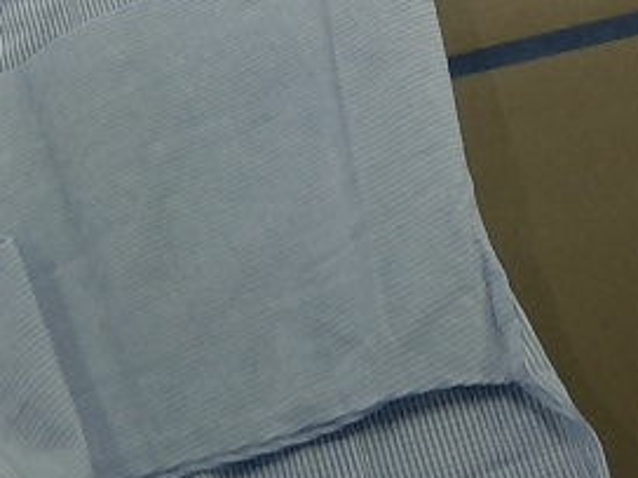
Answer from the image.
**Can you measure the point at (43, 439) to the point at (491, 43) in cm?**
23.1 centimeters.

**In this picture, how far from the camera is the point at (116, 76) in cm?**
44.9 centimeters.

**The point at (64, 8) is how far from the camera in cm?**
46.4 centimeters.

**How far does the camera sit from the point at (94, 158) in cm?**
44.3 centimeters.

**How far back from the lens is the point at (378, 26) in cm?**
43.2 centimeters.

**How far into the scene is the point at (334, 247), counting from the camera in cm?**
41.8 centimeters.

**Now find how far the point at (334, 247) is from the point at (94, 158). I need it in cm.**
10.7 centimeters.

